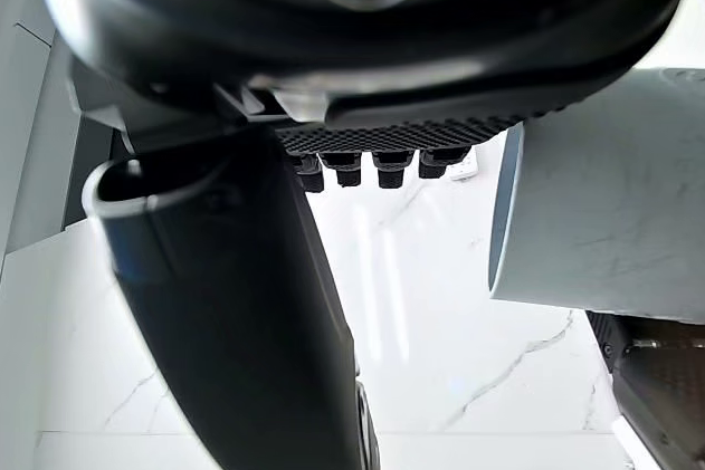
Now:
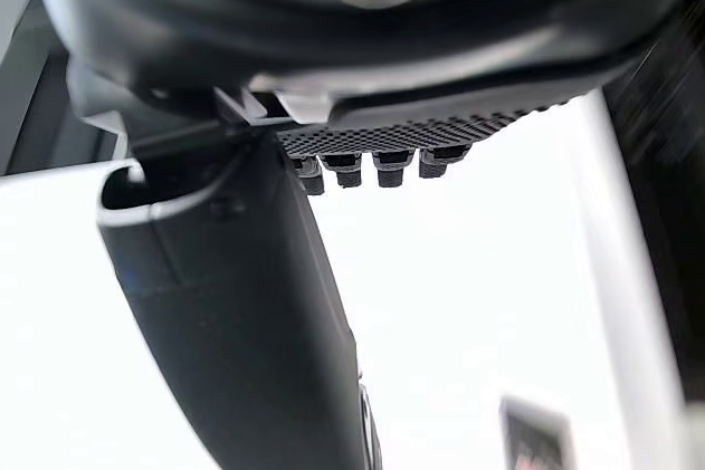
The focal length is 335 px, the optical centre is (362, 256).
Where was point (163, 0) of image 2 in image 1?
on the gripper
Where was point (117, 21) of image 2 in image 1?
on the gripper
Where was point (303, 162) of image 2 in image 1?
on the gripper
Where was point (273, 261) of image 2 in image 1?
on the gripper
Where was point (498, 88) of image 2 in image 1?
on the gripper
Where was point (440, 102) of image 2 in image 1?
on the gripper
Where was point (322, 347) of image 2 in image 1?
on the gripper
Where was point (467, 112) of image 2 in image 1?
on the gripper
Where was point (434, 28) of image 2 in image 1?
on the gripper
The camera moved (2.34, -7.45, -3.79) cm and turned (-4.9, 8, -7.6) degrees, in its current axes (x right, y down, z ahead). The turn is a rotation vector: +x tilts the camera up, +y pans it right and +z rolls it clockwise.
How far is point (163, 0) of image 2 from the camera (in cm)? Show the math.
Match in image 1: it moves with the camera, so can't triangulate
Depth ≈ 3.9 cm
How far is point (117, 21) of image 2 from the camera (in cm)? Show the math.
Match in image 1: it moves with the camera, so can't triangulate
Depth ≈ 3.9 cm
